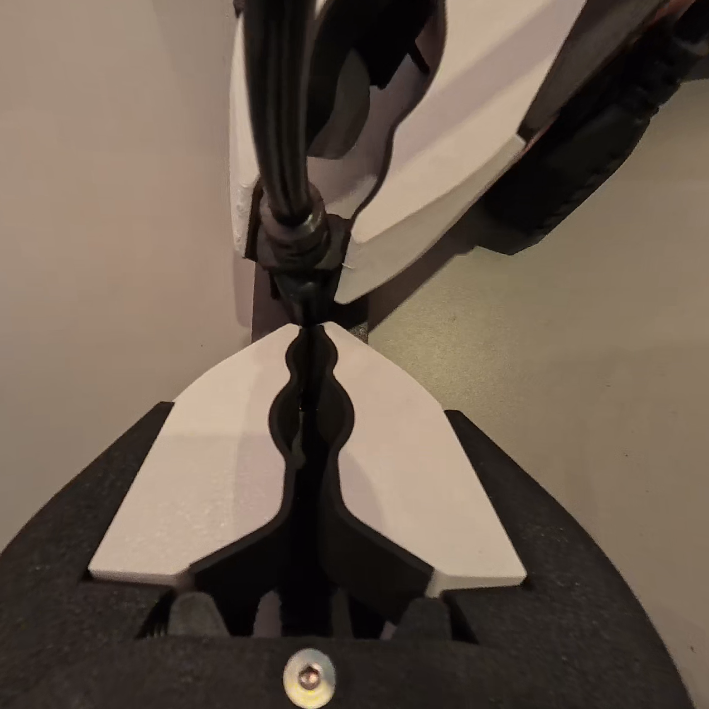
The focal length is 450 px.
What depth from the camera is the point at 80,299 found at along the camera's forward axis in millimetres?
167

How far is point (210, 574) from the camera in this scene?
0.203ft

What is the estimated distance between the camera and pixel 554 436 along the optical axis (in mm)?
169

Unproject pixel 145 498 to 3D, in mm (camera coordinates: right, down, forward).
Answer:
(-35, 24, 71)

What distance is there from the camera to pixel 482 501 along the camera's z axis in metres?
0.077

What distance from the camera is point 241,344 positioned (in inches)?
6.62

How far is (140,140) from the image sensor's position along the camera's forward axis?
0.180m

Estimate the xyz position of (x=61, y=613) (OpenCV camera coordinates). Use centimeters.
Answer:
(-3.8, 3.4, 5.4)

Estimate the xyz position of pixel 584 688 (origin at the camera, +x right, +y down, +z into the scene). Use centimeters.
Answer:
(2.6, 3.9, 5.4)

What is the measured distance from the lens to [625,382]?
0.174 metres

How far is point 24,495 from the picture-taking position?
15.3 centimetres

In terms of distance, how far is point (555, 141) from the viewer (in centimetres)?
14.7
